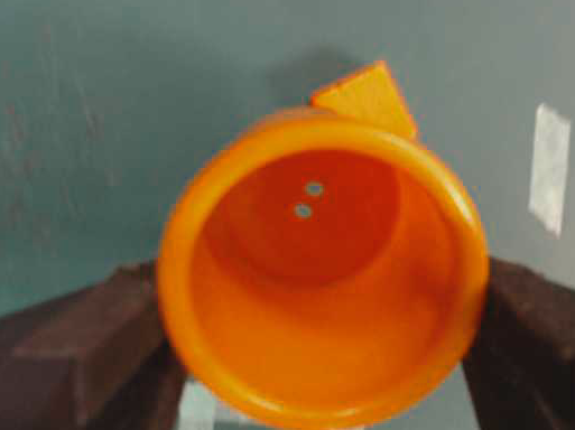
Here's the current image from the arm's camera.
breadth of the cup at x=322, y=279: 0.06 m
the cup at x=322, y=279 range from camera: 0.17 m
